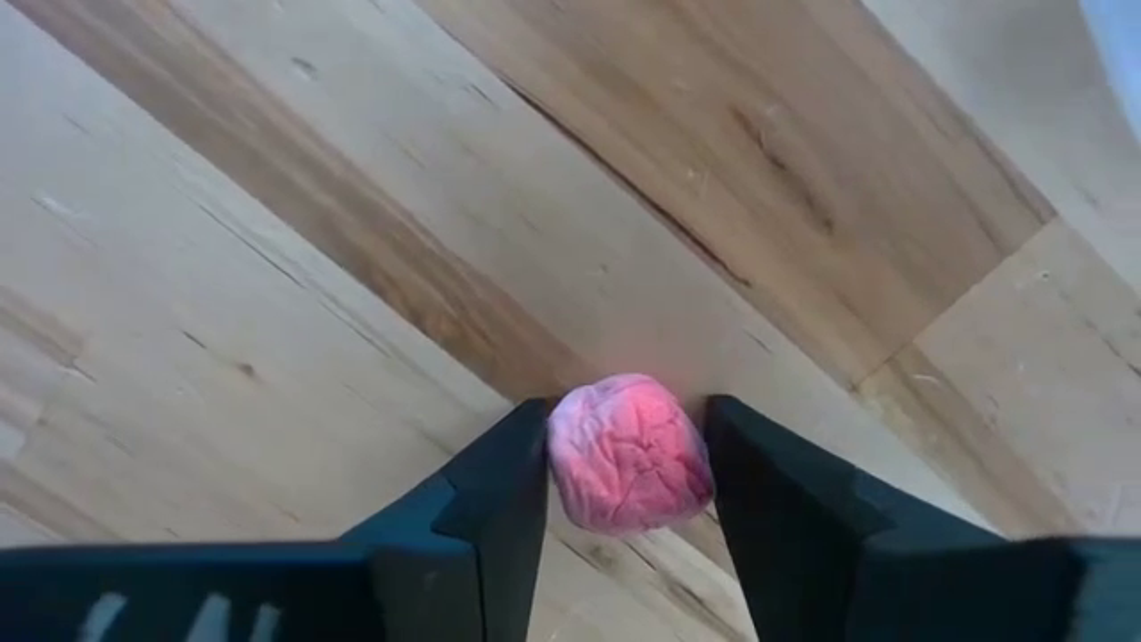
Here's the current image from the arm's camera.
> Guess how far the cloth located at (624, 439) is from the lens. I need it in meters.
0.089
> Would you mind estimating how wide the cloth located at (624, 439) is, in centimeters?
2.4
